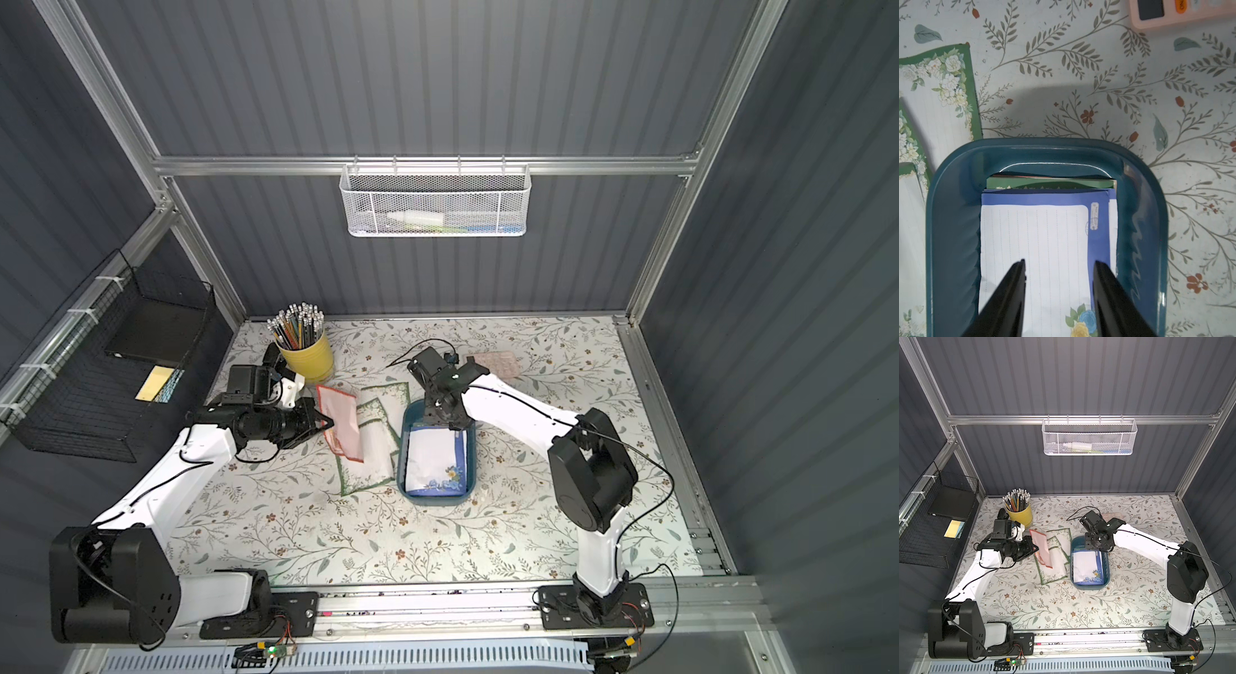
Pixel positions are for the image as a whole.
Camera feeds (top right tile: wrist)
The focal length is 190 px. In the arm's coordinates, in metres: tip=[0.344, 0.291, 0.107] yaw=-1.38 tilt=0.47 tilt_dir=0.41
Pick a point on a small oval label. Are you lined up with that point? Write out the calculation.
Small oval label: at (1094, 215)
Where the gripper would land: (1072, 223)
Gap right in the image: about 0.020 m
Gap up in the image: about 0.007 m
Image right, in the arm's axes = (cos(yaw), sin(yaw)) = (cos(-1.38), sin(-1.38)) = (0.190, -0.982)
Image up, in the arm's axes = (-sin(yaw), cos(yaw)) = (0.982, 0.190)
Move = gap right * image right + gap up * image up = 0.020 * (0.190, -0.982) + 0.007 * (0.982, 0.190) = (0.011, -0.018) m
Target = tip + move = (0.344, 0.291) + (0.011, -0.018) = (0.355, 0.273) m
Distance to move = sqrt(0.011^2 + (-0.018)^2) = 0.021 m
Lined up (within 0.02 m)? 0.021 >= 0.02, so no
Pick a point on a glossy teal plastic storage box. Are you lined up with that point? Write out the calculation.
Glossy teal plastic storage box: at (952, 233)
Where the gripper would land: (1072, 223)
Gap right in the image: about -0.093 m
Gap up in the image: about -0.001 m
Image right, in the arm's axes = (cos(yaw), sin(yaw)) = (cos(-1.38), sin(-1.38)) = (0.190, -0.982)
Image up, in the arm's axes = (-sin(yaw), cos(yaw)) = (0.982, 0.190)
Move = gap right * image right + gap up * image up = -0.093 * (0.190, -0.982) + (-0.001) * (0.982, 0.190) = (-0.019, 0.091) m
Target = tip + move = (0.344, 0.291) + (-0.019, 0.091) = (0.325, 0.382) m
Distance to move = sqrt((-0.019)^2 + 0.091^2) = 0.093 m
Lined up (within 0.02 m)? 0.093 >= 0.02, so no
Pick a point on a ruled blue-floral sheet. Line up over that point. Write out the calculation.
Ruled blue-floral sheet: at (1033, 247)
Where the gripper would land: (1072, 223)
Gap right in the image: about -0.037 m
Gap up in the image: about -0.022 m
Image right, in the arm's axes = (cos(yaw), sin(yaw)) = (cos(-1.38), sin(-1.38)) = (0.190, -0.982)
Image up, in the arm's axes = (-sin(yaw), cos(yaw)) = (0.982, 0.190)
Move = gap right * image right + gap up * image up = -0.037 * (0.190, -0.982) + (-0.022) * (0.982, 0.190) = (-0.029, 0.032) m
Target = tip + move = (0.344, 0.291) + (-0.029, 0.032) = (0.315, 0.323) m
Distance to move = sqrt((-0.029)^2 + 0.032^2) = 0.043 m
Lined up to begin with (within 0.02 m)? 0.043 >= 0.02, so no
